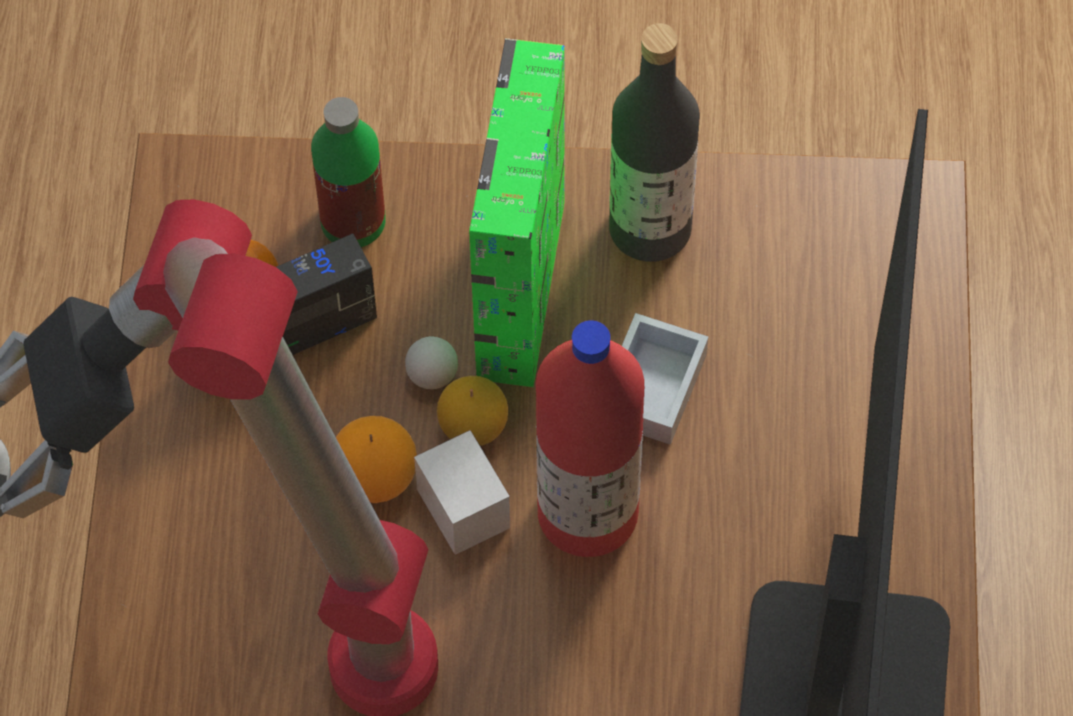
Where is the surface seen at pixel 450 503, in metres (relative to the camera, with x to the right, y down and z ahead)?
(-0.073, 0.124, 2.649)

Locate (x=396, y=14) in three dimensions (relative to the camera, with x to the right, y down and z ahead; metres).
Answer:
(-0.171, -0.420, 3.813)

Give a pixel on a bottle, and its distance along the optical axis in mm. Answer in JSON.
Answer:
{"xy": [348, 174], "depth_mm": 2733}

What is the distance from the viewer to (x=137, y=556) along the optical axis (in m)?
2.696

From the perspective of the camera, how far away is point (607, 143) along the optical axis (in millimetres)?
3721

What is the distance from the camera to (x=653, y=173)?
2703 mm

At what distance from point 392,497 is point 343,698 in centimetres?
18.6

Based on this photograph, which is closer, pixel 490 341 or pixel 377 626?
pixel 377 626

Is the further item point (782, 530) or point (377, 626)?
point (782, 530)

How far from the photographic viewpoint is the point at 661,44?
8.484ft

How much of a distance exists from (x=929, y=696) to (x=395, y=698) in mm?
448

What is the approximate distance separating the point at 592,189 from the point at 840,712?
1.836 feet

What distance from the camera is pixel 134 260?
2839 mm

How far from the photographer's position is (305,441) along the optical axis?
2.259 m

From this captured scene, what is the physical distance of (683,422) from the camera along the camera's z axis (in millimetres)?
2755

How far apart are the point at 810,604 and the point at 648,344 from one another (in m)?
0.290

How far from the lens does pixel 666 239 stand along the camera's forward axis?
2804mm
